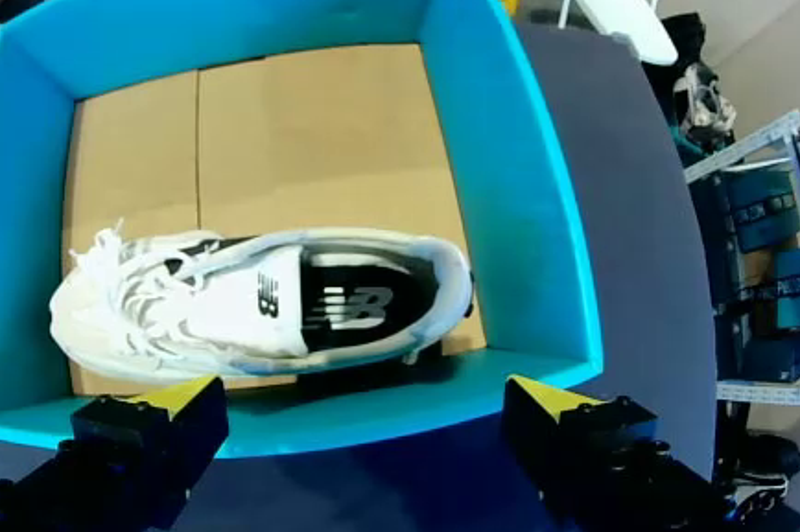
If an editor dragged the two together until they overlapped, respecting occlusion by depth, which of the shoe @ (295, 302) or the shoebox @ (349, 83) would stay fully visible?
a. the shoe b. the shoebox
a
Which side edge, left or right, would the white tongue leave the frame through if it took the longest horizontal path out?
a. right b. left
a
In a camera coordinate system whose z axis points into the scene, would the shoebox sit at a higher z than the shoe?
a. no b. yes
b
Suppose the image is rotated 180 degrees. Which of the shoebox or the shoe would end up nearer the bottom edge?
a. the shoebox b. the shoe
a
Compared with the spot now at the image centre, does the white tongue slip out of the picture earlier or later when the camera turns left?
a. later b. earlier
a
